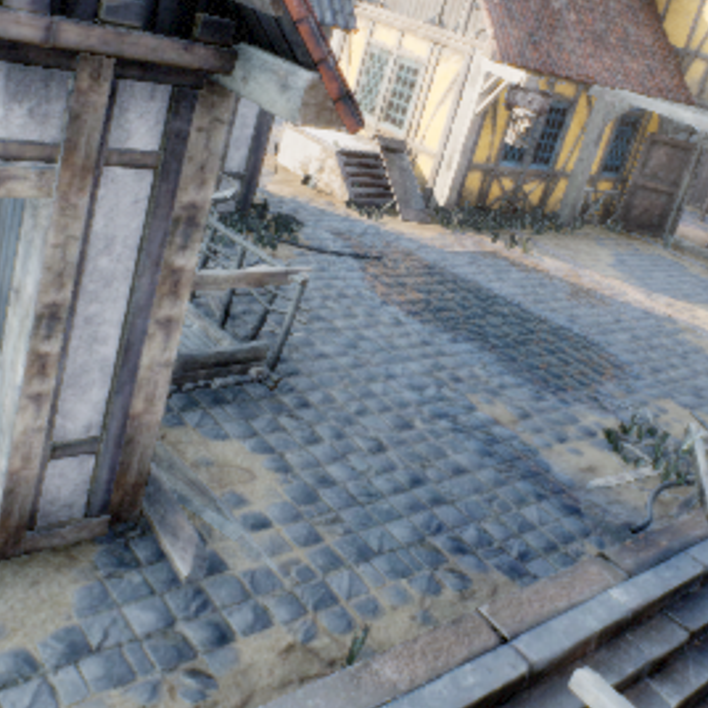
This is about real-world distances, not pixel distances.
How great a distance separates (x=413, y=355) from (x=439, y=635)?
4.11m

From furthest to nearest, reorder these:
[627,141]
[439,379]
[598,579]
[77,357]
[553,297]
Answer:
[627,141] > [553,297] > [439,379] > [598,579] > [77,357]

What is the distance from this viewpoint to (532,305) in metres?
11.8

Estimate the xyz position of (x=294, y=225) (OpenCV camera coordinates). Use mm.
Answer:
(-802, -1827, 11582)

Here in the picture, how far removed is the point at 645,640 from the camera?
6.25 metres

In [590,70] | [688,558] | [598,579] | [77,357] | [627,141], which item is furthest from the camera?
[627,141]

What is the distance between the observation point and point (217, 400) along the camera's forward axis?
7325 mm

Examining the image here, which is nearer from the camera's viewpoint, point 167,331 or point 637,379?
point 167,331

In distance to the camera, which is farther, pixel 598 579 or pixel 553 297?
pixel 553 297

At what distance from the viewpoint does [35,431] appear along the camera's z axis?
4.84 m

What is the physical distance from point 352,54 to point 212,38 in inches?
501

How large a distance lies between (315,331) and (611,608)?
13.7ft

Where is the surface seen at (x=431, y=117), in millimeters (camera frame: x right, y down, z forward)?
(1393, -4237, 14463)

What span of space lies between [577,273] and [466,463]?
7345 mm

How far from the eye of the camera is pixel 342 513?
20.9ft

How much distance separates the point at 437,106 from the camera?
14339 millimetres

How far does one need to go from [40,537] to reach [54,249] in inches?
72.6

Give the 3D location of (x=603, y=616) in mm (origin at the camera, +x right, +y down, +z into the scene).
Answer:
(1730, 1752, 6051)

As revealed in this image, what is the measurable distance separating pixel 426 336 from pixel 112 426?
5.12m

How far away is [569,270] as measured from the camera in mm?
13874

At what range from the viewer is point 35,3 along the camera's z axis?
3.43 m

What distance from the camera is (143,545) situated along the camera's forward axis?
18.3ft

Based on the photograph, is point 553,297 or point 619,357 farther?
point 553,297
